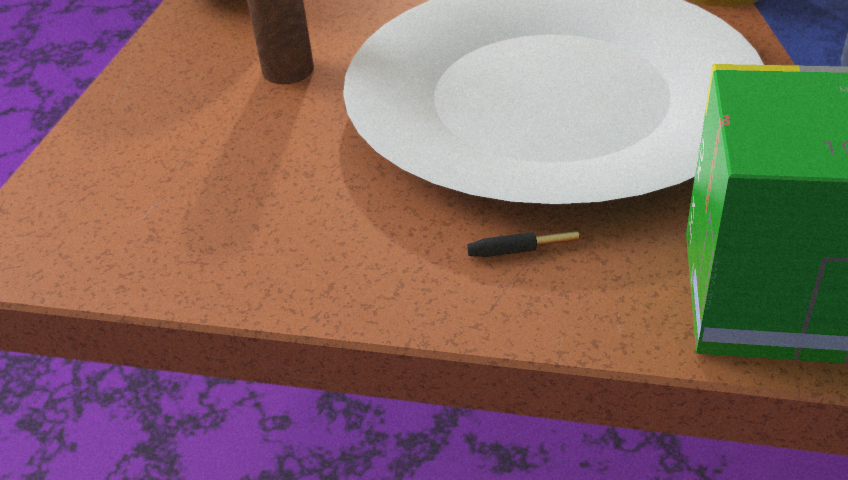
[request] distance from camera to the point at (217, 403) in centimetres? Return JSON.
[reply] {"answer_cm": 131.4}
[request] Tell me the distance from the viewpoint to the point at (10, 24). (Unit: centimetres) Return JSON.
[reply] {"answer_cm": 222.0}
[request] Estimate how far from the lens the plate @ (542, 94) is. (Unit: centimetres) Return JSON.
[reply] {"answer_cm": 45.1}
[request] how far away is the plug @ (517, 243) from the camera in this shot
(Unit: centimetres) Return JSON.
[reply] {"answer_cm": 36.9}
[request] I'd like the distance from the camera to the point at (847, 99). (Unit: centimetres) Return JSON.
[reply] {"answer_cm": 30.2}
